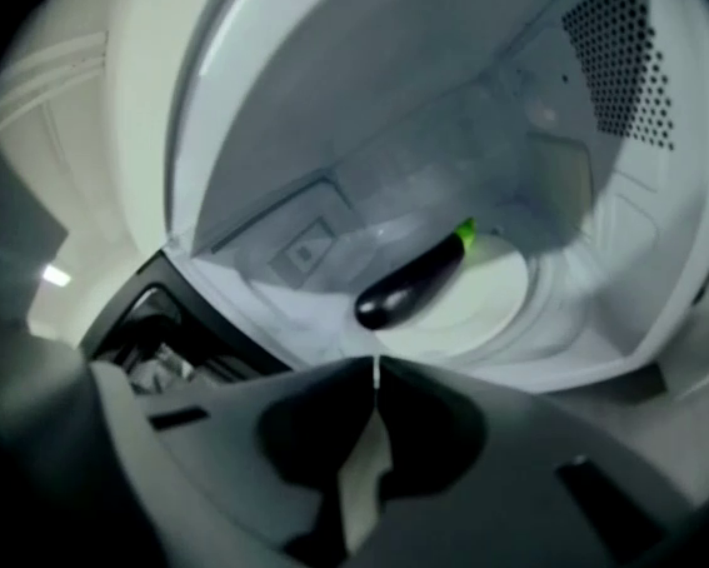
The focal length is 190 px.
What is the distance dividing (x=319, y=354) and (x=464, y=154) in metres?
0.307

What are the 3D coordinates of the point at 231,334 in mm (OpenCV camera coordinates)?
(-124, 52, 175)

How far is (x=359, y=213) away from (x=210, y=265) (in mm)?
255

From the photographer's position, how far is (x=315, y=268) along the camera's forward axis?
0.275m

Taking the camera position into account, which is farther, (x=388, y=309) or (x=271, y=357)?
(x=271, y=357)

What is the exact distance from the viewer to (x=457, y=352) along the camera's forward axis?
0.392 ft

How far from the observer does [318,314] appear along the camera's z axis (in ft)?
0.797

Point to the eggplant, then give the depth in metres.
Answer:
(409, 282), 0.153 metres

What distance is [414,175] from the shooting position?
23.6 centimetres

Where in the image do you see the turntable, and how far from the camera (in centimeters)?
(515, 305), 10.6 centimeters

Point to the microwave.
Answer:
(622, 74)

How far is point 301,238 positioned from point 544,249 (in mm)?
285

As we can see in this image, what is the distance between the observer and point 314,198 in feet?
0.882

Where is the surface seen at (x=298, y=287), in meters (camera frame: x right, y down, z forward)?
(-0.074, 0.005, 0.244)

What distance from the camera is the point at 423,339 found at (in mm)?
147

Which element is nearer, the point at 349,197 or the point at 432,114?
the point at 432,114

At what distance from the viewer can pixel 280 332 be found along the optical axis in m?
0.208

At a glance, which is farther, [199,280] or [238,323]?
[238,323]

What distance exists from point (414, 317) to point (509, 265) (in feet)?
0.315

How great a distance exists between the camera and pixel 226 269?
0.567 feet
